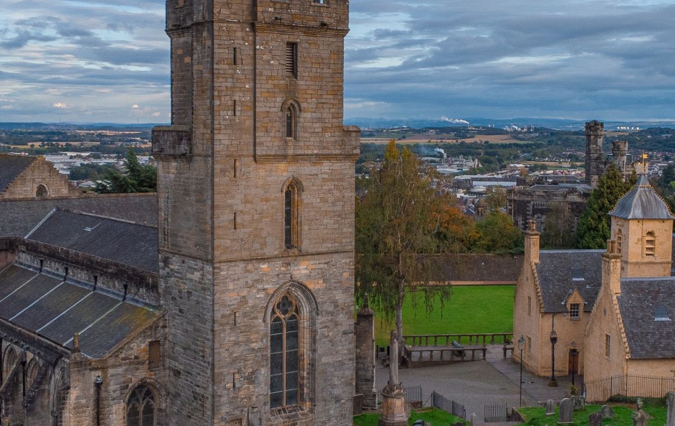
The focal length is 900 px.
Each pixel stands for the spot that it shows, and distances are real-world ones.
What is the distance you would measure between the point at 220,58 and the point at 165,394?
447 inches

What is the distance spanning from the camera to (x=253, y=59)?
27723 mm

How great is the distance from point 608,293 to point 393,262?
12573 millimetres

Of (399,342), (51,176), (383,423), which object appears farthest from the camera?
(51,176)

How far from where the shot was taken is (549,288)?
43408 millimetres

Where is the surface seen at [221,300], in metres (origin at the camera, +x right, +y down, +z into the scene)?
(-3.57, 2.67, 27.60)

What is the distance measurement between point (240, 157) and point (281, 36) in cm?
406

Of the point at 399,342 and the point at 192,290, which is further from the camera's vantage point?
the point at 399,342

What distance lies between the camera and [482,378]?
42656mm

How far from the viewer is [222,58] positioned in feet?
89.2

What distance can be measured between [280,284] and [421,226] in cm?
1864

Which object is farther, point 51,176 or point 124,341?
point 51,176

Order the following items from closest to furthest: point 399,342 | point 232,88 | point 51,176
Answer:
1. point 232,88
2. point 399,342
3. point 51,176

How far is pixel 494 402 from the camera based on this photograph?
3812 centimetres

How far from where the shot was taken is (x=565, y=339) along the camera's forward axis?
1691 inches

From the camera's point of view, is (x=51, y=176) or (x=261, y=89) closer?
(x=261, y=89)

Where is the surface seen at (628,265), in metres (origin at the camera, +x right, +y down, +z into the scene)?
(13.35, 2.38, 41.54)

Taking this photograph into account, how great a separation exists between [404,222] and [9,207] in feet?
64.9

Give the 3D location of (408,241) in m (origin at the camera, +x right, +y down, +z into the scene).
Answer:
(3.64, 1.44, 46.41)

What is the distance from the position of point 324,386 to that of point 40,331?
10783 millimetres

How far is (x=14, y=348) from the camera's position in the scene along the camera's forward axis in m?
33.9

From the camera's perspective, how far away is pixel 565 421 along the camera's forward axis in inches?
1253

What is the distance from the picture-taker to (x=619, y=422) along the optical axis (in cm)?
3157
